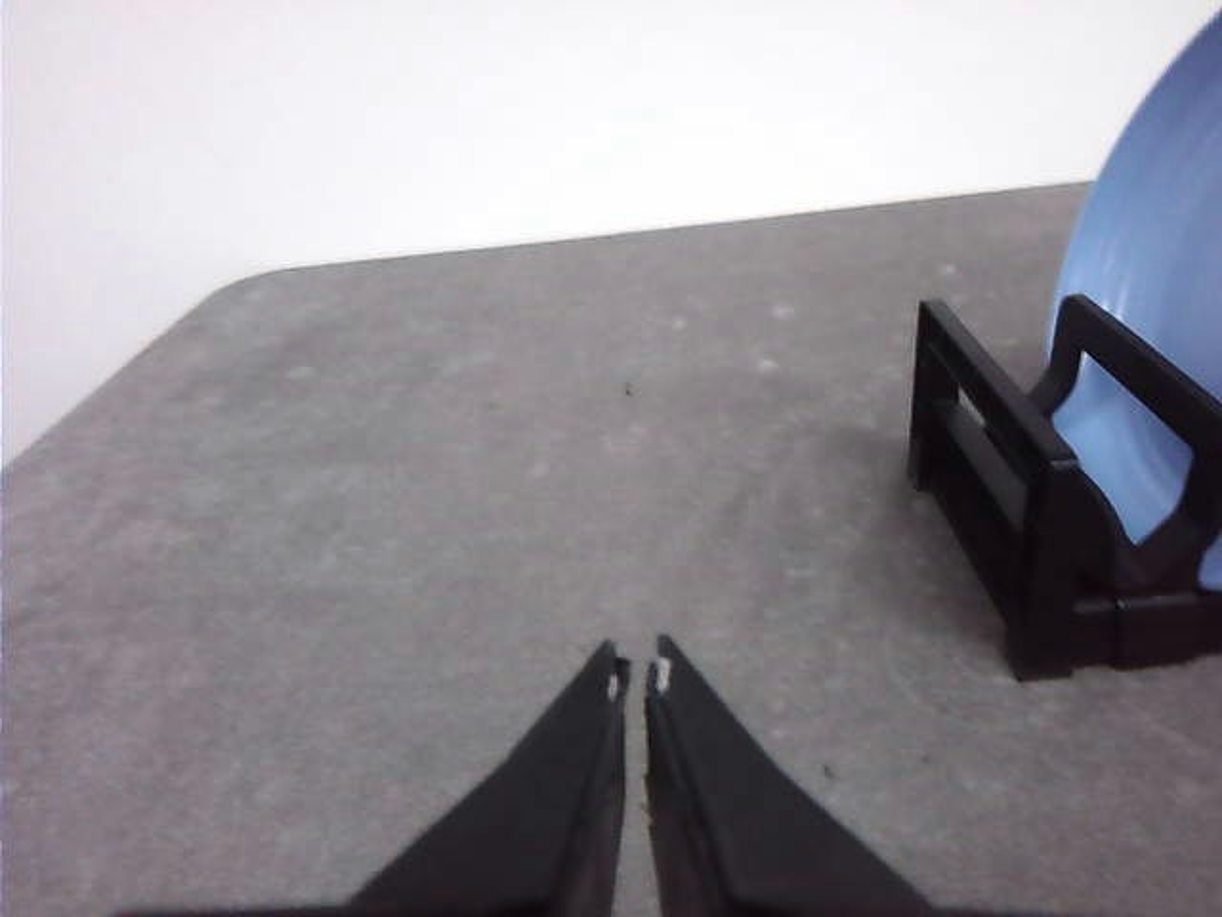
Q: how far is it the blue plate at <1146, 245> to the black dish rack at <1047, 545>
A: approx. 0.164 meters
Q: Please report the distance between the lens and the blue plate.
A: approx. 0.339 meters
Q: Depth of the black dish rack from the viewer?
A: approx. 0.247 meters
